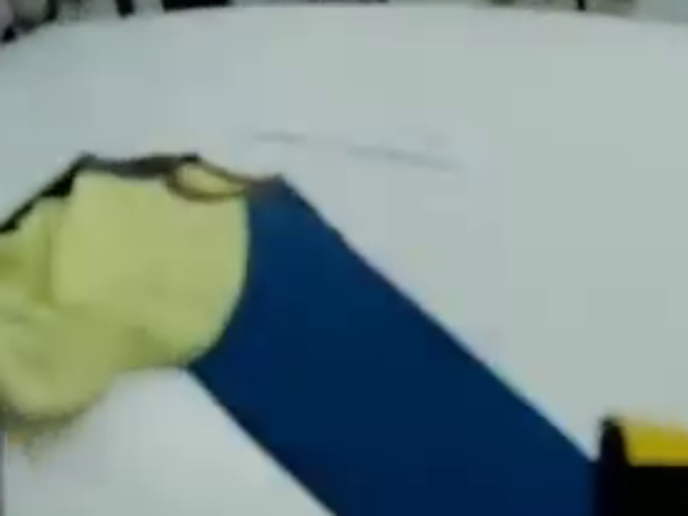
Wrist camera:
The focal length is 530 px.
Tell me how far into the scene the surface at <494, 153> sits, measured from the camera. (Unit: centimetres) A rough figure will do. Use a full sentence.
From where the picture was taken, the surface at <494, 153> is about 48 cm away.
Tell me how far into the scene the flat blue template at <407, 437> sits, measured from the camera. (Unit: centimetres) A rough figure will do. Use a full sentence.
From where the picture was taken, the flat blue template at <407, 437> is about 26 cm away.
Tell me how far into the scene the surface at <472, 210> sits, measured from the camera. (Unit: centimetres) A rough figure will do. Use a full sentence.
From where the picture was taken, the surface at <472, 210> is about 41 cm away.
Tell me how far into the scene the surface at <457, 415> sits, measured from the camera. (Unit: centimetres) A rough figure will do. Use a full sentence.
From where the picture was taken, the surface at <457, 415> is about 27 cm away.
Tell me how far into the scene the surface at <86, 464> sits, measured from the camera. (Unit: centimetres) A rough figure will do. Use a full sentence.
From where the picture was taken, the surface at <86, 464> is about 26 cm away.
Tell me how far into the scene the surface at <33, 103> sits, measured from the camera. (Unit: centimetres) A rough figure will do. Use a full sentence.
From where the picture was taken, the surface at <33, 103> is about 84 cm away.
